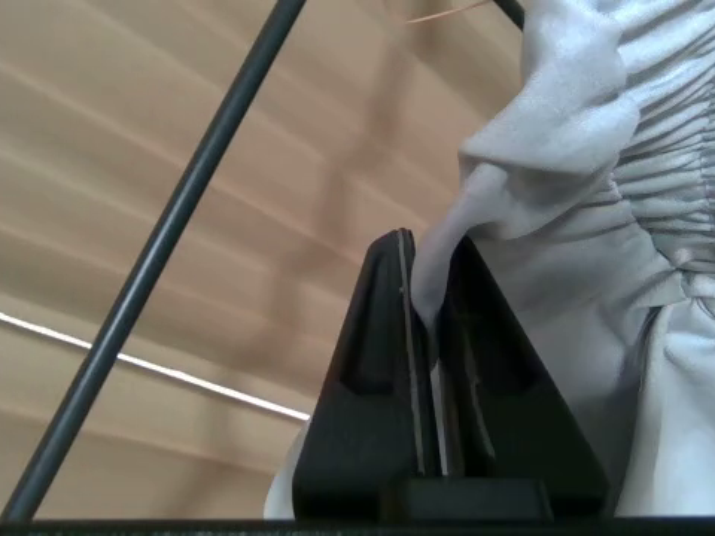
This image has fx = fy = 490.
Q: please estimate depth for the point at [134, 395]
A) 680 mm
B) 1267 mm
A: A)
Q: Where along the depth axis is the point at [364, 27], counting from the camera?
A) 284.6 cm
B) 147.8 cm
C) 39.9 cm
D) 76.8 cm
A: D)
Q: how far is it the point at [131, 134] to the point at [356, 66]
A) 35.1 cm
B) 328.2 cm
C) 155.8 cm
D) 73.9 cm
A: A)
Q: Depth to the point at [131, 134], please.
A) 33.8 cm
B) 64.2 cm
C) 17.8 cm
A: B)
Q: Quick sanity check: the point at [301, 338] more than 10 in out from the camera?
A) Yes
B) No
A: A)
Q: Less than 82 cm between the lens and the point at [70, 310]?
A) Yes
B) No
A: A)
